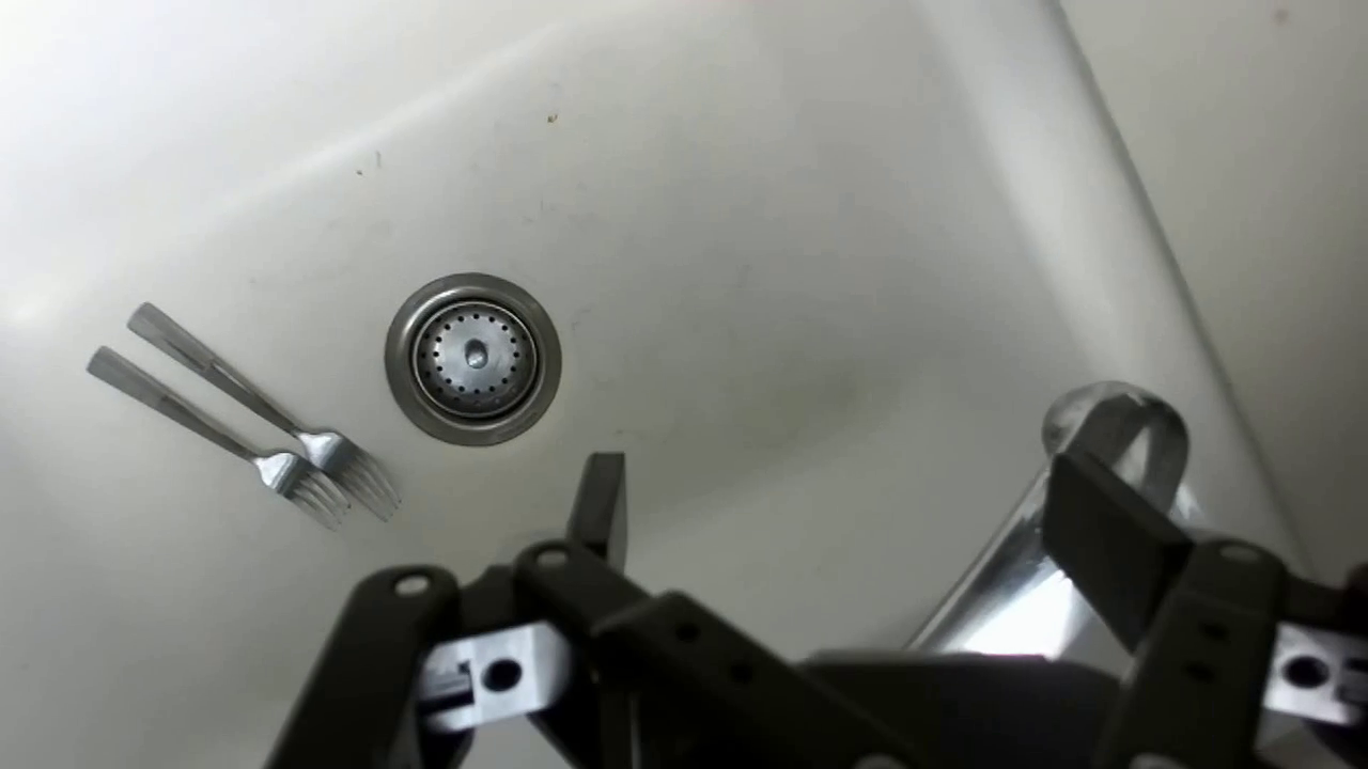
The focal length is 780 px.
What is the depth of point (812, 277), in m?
0.510
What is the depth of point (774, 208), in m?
0.506
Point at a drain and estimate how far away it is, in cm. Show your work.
Position in the image: (472, 345)
Opposite edges: (386, 359), (559, 359)
Span in the image = 559 − 386 = 173 px
Actual span ≈ 11.3 cm
Depth = focal length × actual span / span in the image = 780 × 11.3 / 173 = 50.9 cm
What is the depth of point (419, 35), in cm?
49.0
